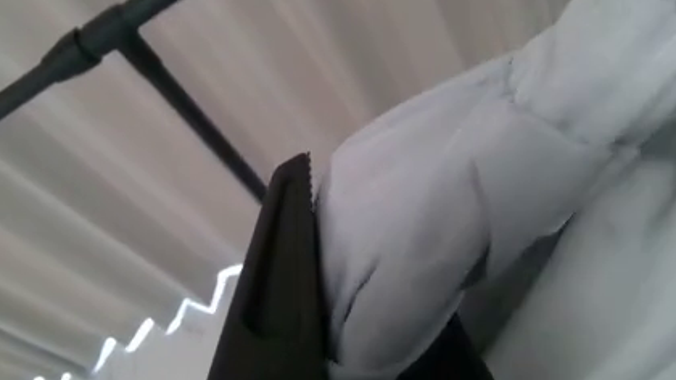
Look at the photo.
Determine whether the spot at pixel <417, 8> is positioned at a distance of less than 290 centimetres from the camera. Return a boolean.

true

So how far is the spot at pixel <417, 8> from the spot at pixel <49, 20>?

That's roughly 77.3 centimetres.

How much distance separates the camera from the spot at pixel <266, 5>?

I'd estimate 107.7 centimetres.

